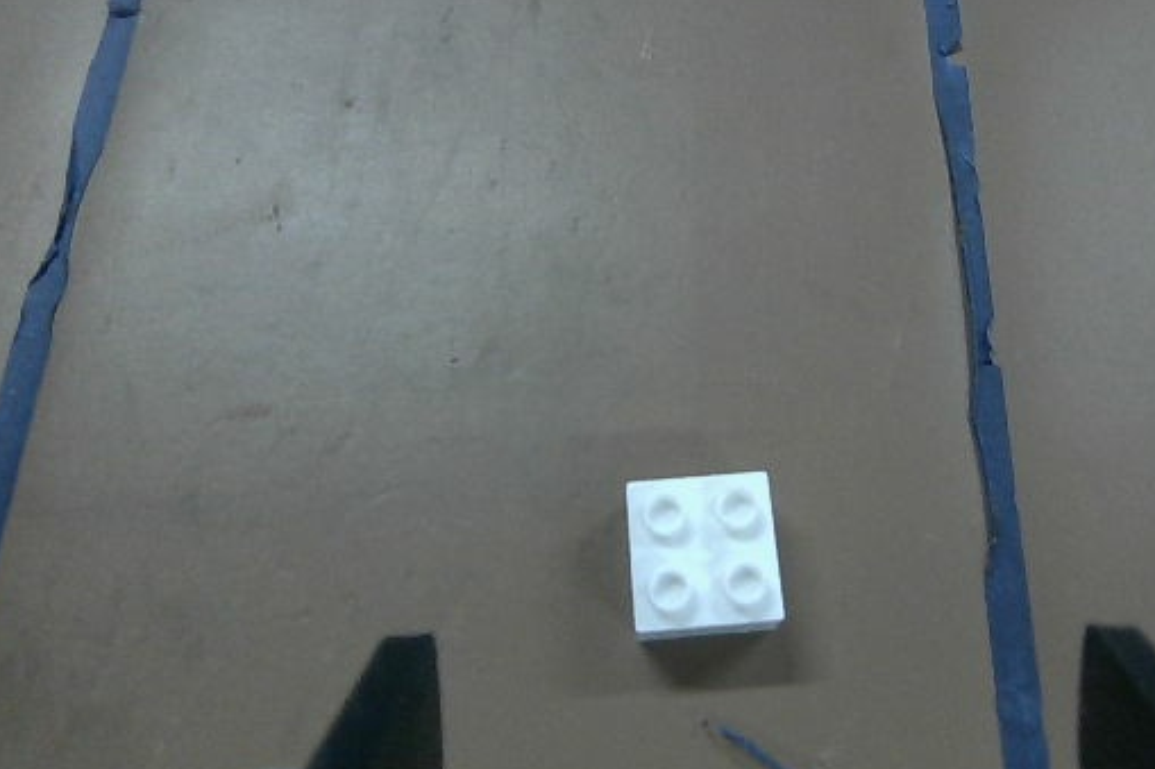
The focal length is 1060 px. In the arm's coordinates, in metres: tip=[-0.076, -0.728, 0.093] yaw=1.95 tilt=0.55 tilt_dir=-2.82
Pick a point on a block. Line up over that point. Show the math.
Block: at (700, 531)
Going straight down, the gripper lands at: (721, 693)
Error right in the picture: about -0.005 m
Error up in the picture: about 0.031 m
Picture right, in the arm's axes = (cos(yaw), sin(yaw)) = (cos(1.95), sin(1.95)) = (-0.370, 0.929)
Picture up, in the arm's axes = (-sin(yaw), cos(yaw)) = (-0.929, -0.370)
Move = error right * picture right + error up * picture up = -0.005 * (-0.370, 0.929) + 0.031 * (-0.929, -0.370) = (-0.027, -0.016) m
New position = tip + move = (-0.076, -0.728) + (-0.027, -0.016) = (-0.103, -0.744) m
Length of the move = sqrt((-0.027)^2 + (-0.016)^2) = 0.031 m
Already lined up (within 0.02 m)? 0.031 >= 0.02, so no
